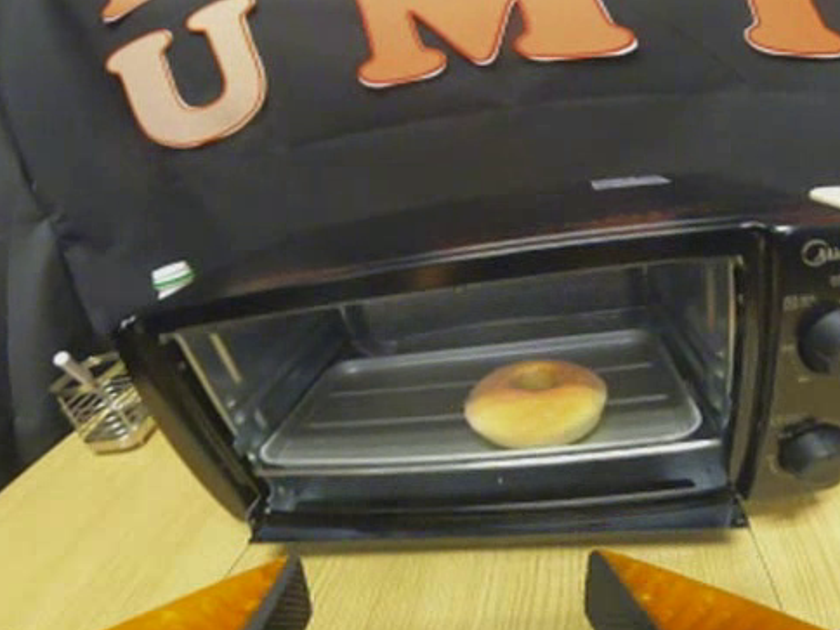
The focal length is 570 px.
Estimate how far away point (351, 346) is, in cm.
48.0
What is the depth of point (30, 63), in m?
0.669
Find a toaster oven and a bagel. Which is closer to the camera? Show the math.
Toaster oven: at (729, 327), depth ≈ 22.1 cm
Bagel: at (537, 401), depth ≈ 28.4 cm
Compare the depths: 22.1 < 28.4
Answer: toaster oven
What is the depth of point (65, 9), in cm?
60.8
